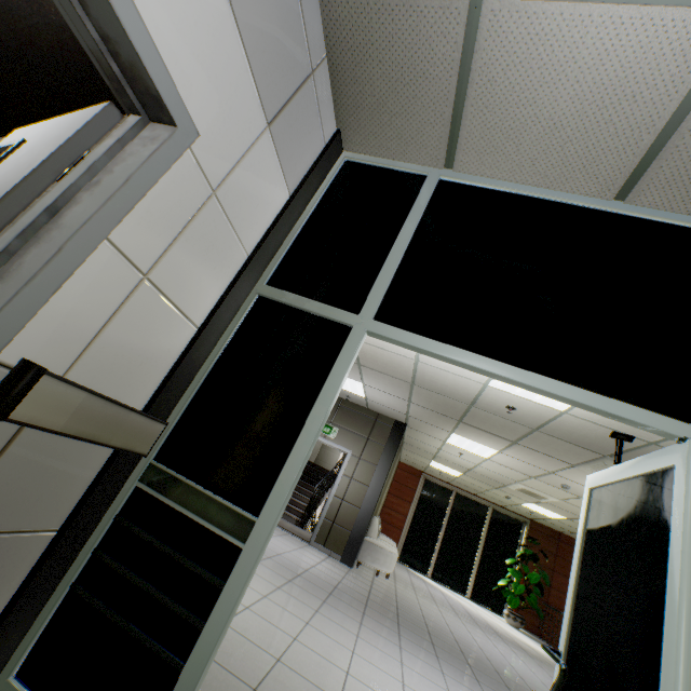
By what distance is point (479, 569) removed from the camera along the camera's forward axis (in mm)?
12203

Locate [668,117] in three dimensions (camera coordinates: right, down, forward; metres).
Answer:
(1.50, -1.06, 1.60)

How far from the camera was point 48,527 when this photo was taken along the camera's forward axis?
1358mm

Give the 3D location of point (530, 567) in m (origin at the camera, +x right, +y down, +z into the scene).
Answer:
(6.39, 7.66, 11.92)

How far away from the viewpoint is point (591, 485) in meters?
2.18

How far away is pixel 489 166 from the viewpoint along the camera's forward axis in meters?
2.15

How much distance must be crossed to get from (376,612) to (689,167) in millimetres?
5817

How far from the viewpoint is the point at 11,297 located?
3.27ft

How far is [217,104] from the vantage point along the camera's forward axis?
1.43m

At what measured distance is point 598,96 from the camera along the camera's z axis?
164 cm

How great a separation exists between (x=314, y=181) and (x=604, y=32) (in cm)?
156

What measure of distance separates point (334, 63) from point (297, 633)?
438 cm

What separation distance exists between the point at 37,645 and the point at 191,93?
2265 mm

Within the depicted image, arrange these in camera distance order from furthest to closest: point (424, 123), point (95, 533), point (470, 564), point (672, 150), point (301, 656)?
point (470, 564), point (301, 656), point (424, 123), point (672, 150), point (95, 533)

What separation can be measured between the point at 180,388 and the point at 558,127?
2.39 meters

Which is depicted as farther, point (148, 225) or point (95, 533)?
point (95, 533)

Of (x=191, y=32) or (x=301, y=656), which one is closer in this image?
(x=191, y=32)

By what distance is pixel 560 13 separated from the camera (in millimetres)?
1465

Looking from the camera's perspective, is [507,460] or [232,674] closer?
[232,674]

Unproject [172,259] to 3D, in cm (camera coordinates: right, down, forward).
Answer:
(-74, -37, 148)

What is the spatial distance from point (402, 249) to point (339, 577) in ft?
19.7

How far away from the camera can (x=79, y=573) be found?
1.49 m

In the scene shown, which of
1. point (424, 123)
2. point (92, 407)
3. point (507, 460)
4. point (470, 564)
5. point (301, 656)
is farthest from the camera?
point (470, 564)
